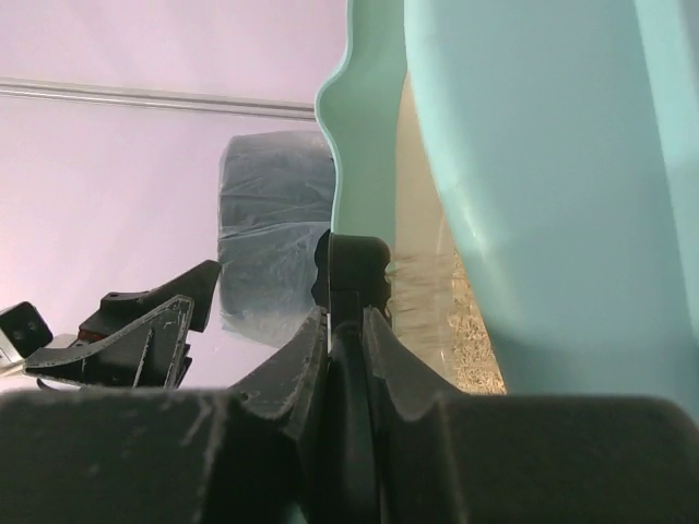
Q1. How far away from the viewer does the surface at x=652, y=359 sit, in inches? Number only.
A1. 4.5

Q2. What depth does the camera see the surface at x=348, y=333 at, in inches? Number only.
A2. 5.4

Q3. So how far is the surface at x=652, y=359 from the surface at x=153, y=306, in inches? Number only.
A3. 15.7

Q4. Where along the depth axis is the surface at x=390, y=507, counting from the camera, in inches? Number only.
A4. 2.7

